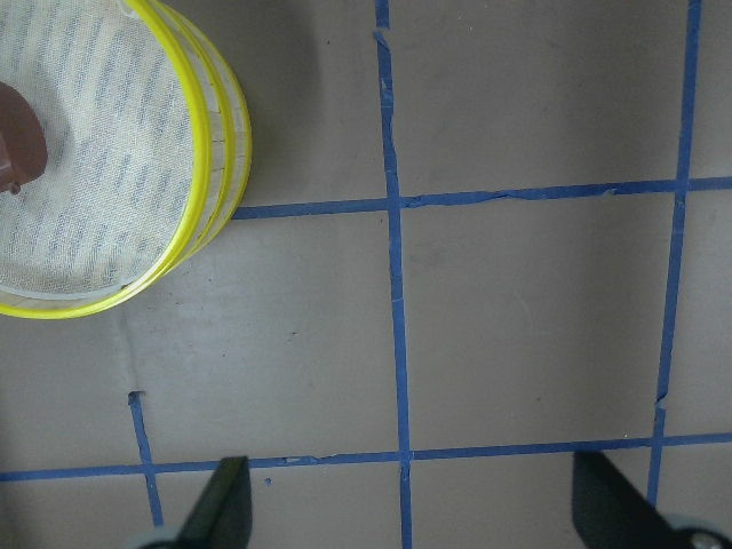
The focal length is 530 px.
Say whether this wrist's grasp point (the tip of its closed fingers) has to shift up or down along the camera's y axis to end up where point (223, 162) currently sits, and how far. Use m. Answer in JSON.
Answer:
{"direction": "up", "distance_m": 0.132}

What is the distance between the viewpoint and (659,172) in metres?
0.43

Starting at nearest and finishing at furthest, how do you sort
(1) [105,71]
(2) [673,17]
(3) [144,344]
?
1. (1) [105,71]
2. (2) [673,17]
3. (3) [144,344]

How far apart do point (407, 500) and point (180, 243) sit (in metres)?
0.34

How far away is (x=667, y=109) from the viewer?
0.42 metres

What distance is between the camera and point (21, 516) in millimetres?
521

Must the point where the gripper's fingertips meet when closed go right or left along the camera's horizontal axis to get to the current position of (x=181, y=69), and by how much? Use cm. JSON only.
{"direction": "left", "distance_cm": 11.6}

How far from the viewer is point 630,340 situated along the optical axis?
47.0 centimetres

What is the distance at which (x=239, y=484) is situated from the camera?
133mm

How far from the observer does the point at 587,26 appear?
1.326ft

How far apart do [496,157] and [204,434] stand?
36.0cm

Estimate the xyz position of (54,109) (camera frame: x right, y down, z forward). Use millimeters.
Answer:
(-199, -105, 336)

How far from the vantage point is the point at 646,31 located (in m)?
0.41

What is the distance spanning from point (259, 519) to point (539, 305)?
1.108 ft

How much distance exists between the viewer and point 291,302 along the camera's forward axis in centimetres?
46.3

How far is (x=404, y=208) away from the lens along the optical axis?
0.44 meters

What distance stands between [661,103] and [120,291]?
423 millimetres

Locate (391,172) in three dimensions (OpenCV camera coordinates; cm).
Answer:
(1.9, -8.4, 43.3)

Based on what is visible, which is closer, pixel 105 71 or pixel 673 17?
pixel 105 71

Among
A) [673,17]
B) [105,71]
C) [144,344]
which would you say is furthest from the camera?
[144,344]

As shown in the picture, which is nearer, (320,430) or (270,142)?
(270,142)

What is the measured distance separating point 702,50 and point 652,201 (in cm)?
11.9

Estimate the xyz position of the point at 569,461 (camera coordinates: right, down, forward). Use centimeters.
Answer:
(18.9, 17.6, 50.1)

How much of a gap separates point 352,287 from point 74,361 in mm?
260

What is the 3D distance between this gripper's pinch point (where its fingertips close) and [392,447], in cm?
35.5

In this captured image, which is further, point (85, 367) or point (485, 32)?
point (85, 367)

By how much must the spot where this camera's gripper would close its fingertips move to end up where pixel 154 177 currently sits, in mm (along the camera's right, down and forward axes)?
(-150, -120, 185)
